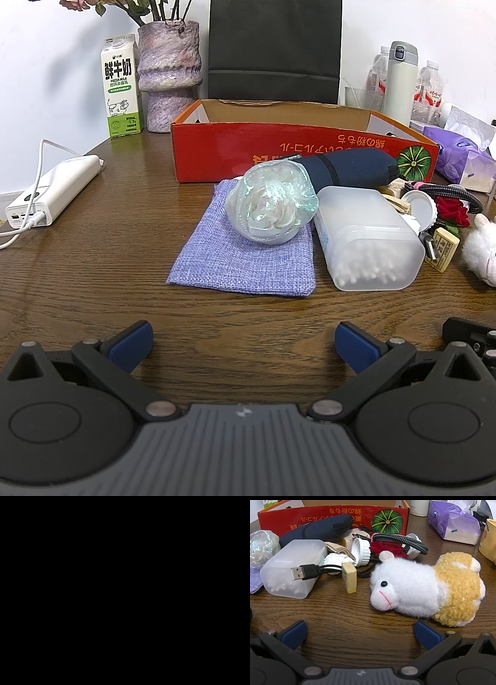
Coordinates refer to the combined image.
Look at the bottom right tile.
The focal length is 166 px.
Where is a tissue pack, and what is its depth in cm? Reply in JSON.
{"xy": [453, 523], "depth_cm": 30.3}
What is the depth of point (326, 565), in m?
0.193
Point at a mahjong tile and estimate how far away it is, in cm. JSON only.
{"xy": [349, 577], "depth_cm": 18.2}
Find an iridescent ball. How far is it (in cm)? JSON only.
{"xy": [260, 550], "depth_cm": 20.0}
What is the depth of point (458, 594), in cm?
12.6
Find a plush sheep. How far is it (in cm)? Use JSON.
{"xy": [425, 591], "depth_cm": 13.8}
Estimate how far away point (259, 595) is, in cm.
18.9
